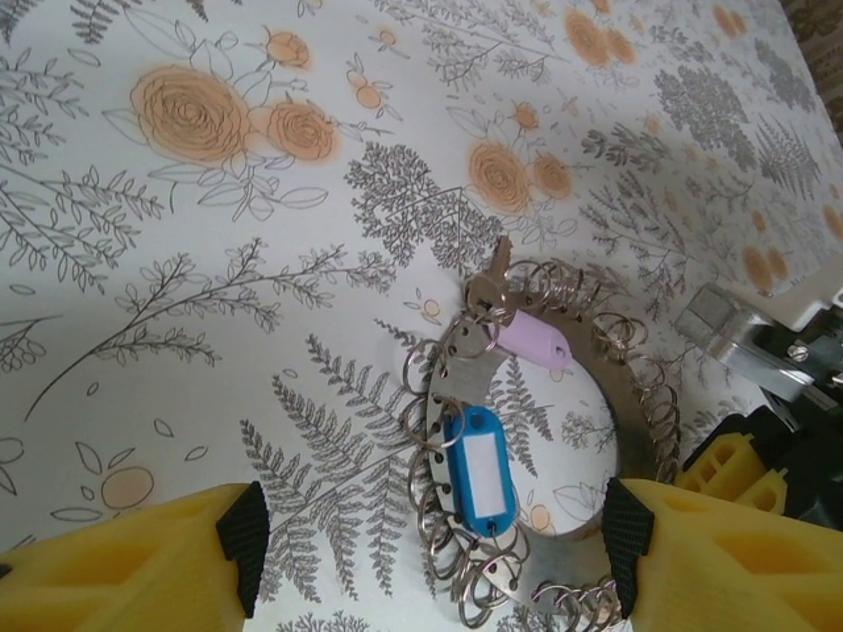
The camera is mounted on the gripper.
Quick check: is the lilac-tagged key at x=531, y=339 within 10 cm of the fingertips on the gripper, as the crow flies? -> no
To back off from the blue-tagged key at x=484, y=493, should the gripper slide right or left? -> left
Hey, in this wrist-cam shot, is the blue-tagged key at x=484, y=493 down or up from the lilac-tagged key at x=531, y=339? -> down
